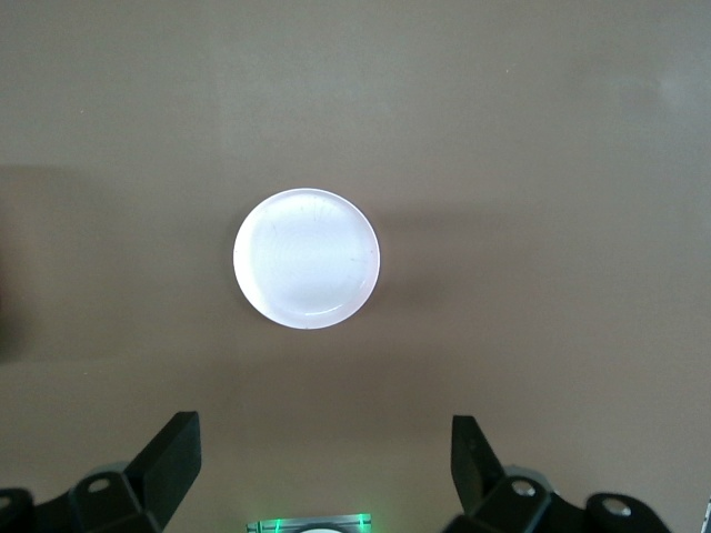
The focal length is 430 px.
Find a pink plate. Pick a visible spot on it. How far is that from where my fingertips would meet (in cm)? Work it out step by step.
Where the fingertips would meet: at (330, 425), depth ≈ 16.4 cm
Pink plate: at (308, 259), depth ≈ 56.5 cm
Ahead = object depth - fingertip depth = 56.5 - 16.4 = 40.1 cm
Right of the fingertips ≈ -5.5 cm
Down from the fingertips ≈ -7.2 cm
Total distance = √(ahead² + right² + down²) = √(40.1² + (-5.5)² + (-7.2)²) = 41.1 cm
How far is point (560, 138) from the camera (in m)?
0.545
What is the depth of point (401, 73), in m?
0.514
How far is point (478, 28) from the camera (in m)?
0.505
